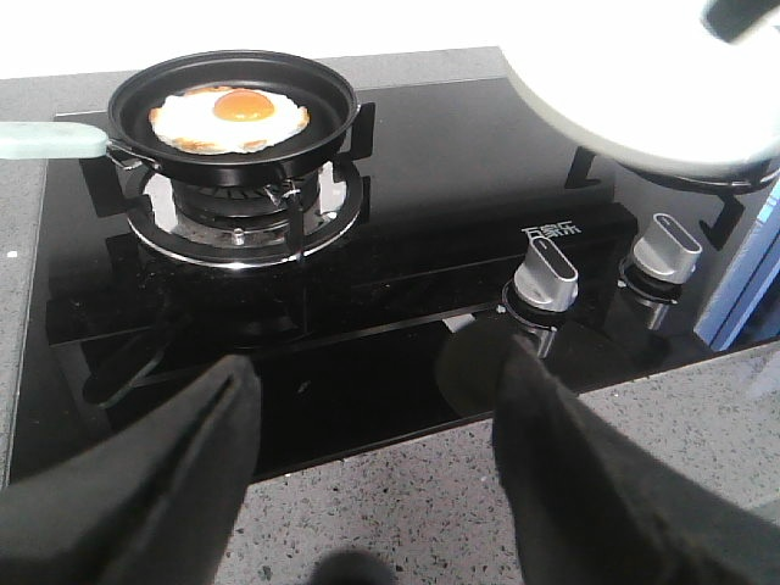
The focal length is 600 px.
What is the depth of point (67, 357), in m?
0.342
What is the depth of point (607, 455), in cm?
8.1
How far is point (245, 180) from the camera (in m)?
0.364
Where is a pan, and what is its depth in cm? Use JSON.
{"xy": [307, 82], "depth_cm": 45.7}
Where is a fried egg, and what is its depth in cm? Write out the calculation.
Pixel: (210, 121)
Edges: (150, 120), (308, 120)
Span in pixels = 308 - 150 = 158 px
Real span: about 10.8 cm
Distance = focal length * real span / span in pixels = 600 * 10.8 / 158 = 41.0 cm
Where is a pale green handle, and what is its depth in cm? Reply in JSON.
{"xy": [22, 139], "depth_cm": 30.6}
